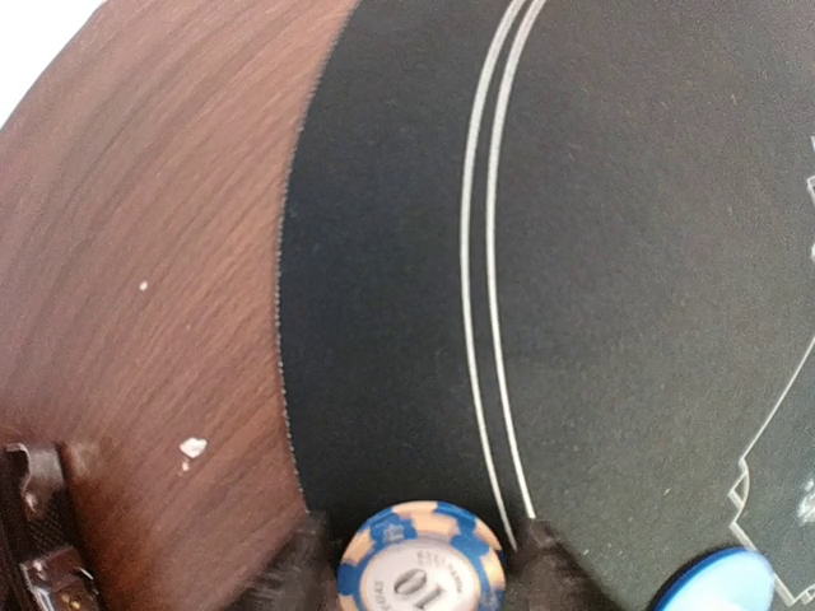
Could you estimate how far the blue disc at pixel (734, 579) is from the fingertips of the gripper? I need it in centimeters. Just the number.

9.7

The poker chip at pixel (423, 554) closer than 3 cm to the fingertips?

yes

